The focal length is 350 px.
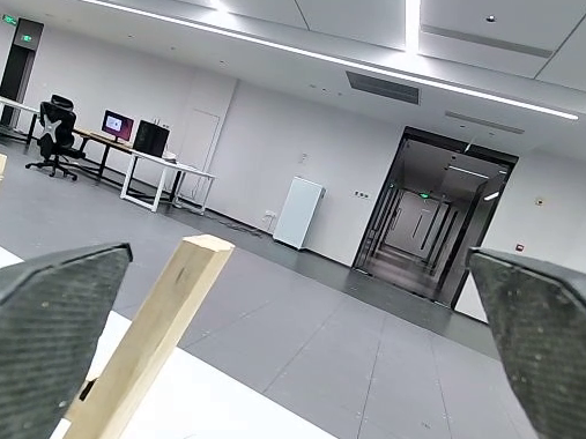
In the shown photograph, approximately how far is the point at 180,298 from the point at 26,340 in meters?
0.13

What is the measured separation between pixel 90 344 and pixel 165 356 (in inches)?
5.46

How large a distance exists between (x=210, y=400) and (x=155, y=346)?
282 mm

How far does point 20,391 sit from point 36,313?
0.01m

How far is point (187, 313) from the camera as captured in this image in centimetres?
19.5

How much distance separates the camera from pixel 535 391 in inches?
2.65

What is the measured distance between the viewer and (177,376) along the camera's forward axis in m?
0.44

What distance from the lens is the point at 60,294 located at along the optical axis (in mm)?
67

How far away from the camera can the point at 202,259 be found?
182 mm

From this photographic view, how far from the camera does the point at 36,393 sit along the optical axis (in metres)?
0.06

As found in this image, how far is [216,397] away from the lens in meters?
0.42

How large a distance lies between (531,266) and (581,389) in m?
0.02

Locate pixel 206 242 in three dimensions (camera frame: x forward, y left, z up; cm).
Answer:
(19.2, 4.7, -1.2)

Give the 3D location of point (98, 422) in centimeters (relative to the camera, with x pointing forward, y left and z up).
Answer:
(18.1, 10.0, -10.5)

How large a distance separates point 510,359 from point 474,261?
0.02 meters

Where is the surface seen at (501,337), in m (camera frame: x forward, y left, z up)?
(0.079, -0.048, -0.027)

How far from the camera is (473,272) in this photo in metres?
0.09

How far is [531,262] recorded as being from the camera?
70mm
